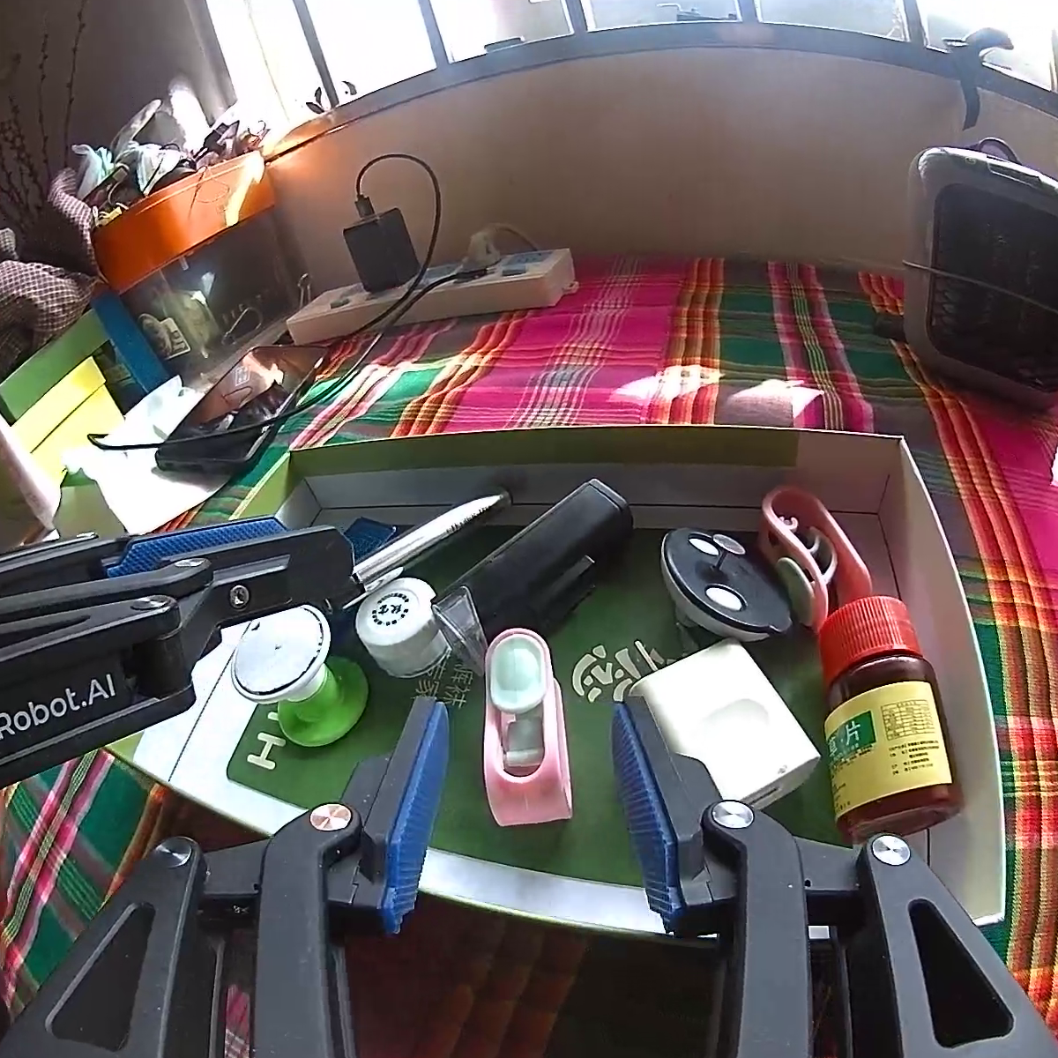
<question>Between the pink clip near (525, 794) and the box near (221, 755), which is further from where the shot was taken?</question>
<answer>box</answer>
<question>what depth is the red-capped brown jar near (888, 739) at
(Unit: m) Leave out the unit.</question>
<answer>0.093</answer>
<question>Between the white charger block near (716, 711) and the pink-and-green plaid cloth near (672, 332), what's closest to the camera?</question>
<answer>white charger block</answer>
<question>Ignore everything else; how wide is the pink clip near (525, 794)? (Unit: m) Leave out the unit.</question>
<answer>0.019</answer>
